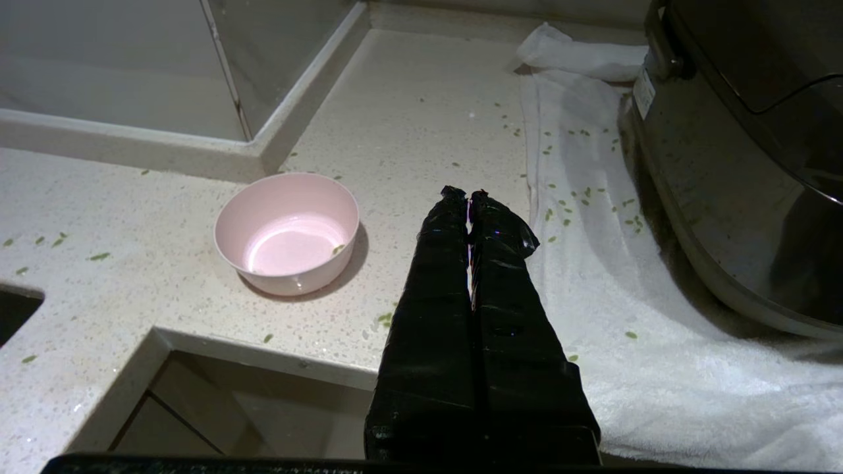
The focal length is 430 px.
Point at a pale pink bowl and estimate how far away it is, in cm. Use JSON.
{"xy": [288, 221], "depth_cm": 41.6}
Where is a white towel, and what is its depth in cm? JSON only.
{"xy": [715, 390], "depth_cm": 32.8}
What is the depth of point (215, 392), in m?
0.441
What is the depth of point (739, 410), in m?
0.320
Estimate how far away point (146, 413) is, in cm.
36.9
